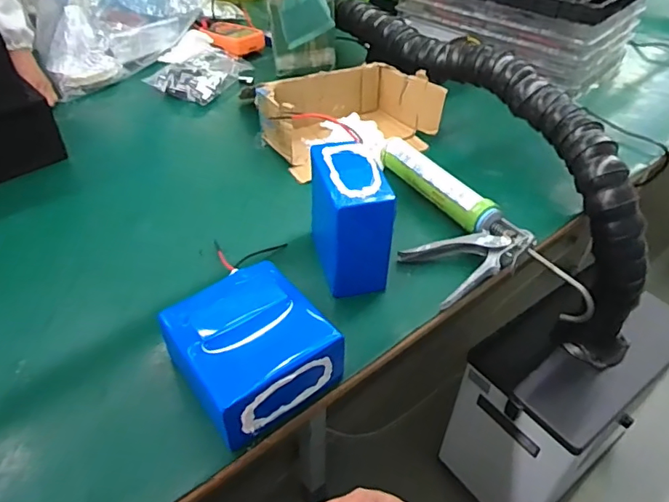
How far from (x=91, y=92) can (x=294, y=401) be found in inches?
36.50

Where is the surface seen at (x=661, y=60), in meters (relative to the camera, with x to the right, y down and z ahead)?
(0.865, -0.506, 1.335)

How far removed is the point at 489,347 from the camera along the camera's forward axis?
3.316ft

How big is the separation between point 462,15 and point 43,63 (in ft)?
3.161

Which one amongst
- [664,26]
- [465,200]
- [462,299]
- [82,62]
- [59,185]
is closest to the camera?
[462,299]

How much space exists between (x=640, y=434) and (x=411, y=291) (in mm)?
954

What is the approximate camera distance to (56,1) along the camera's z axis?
119.2 centimetres

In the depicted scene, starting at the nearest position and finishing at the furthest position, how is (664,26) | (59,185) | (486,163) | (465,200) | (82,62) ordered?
1. (465,200)
2. (59,185)
3. (486,163)
4. (82,62)
5. (664,26)

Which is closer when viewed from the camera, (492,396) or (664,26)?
(492,396)

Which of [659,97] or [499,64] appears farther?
[659,97]

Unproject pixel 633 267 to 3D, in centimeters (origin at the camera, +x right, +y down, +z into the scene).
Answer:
(49.1, 2.6, 84.2)

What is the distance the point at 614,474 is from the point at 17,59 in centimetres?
160.0

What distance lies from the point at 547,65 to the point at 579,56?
2.52 inches

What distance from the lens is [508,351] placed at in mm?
986

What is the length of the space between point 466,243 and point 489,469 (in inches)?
23.58

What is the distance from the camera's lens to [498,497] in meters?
1.062

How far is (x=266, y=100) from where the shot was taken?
34.74 inches

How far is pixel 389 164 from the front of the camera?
848mm

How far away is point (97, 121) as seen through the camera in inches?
41.03

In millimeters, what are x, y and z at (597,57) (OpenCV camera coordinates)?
(579, -426, 1111)

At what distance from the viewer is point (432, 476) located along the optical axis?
49.16 inches

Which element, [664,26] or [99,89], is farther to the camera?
[664,26]

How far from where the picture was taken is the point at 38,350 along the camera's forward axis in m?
0.590
